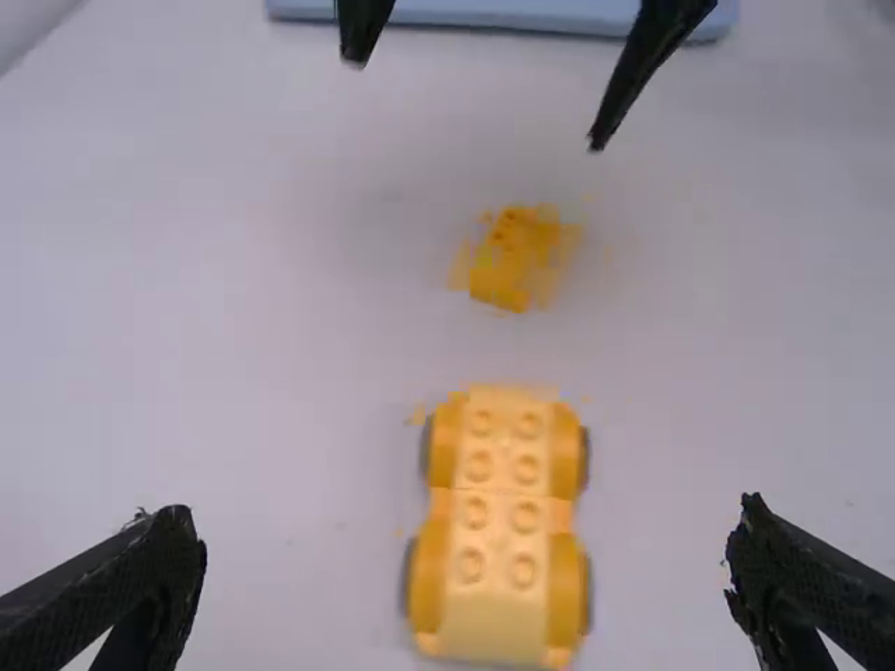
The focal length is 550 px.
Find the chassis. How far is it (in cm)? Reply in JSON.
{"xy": [502, 538], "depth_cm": 16.9}
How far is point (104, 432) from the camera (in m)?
0.239
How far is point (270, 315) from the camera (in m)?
0.273
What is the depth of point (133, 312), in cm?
27.8
